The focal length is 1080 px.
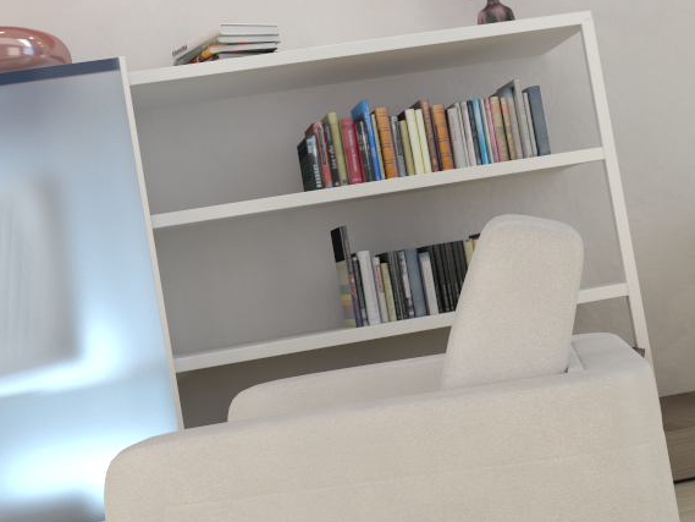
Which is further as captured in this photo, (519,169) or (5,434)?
(519,169)

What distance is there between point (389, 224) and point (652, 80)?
3.88 feet

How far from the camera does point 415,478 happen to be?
171cm

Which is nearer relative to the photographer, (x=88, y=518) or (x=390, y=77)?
(x=88, y=518)

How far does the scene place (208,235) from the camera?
3904 mm

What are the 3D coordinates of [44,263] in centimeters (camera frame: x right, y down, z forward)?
(-89, 1, 314)

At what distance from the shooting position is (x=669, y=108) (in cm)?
426

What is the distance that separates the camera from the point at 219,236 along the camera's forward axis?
3.91m

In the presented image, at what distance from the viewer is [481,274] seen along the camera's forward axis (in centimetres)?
184

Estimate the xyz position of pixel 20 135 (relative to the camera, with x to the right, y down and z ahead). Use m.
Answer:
(-0.97, -0.37, 3.14)

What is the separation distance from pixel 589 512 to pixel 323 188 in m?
2.04

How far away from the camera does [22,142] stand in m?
3.14

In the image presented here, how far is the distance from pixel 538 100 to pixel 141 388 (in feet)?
5.43

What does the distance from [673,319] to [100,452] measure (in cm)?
227

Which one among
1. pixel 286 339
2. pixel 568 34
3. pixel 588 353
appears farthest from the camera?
pixel 568 34

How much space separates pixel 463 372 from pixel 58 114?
1804 mm

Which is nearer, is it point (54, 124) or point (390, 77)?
point (54, 124)

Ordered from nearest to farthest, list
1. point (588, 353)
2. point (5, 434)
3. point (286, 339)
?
1. point (588, 353)
2. point (5, 434)
3. point (286, 339)

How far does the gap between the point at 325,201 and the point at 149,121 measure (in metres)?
0.80

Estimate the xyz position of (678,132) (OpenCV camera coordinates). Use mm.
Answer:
(1270, -494, 4260)

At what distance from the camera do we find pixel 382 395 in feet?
8.21

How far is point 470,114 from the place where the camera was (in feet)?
12.1

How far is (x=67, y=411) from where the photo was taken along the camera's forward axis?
10.3ft
